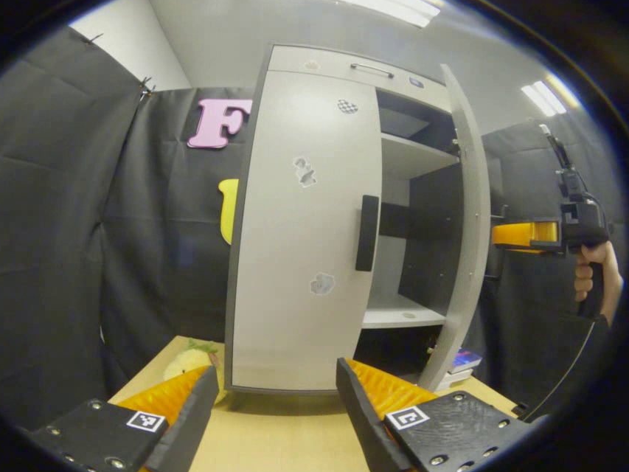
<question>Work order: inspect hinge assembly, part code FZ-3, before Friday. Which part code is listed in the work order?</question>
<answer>The part code listed is FZ-3.</answer>
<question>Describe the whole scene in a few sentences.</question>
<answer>A pale cabinet with dark edges stands with one door closed and the other swung open, showing mostly empty shelves. Black fabric hangs around it, with a pink letter F and a yellow shape on the left. Gripper jaws with orange pads reach in from the bottom, and on the right a hand holds another device with an orange part.</answer>
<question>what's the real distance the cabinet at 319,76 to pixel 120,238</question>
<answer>The direct distance between the cabinet at 319,76 and pixel 120,238 works out to 37.6 inches.</answer>
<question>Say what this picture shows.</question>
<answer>It shows a wide-angle view of a partly open, light-coloured cabinet in front of black cloth, with gripper jaws in the foreground.</answer>
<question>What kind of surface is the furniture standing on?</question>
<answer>It stands on a light, wood-coloured surface.</answer>
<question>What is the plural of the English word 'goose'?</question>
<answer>Geese</answer>
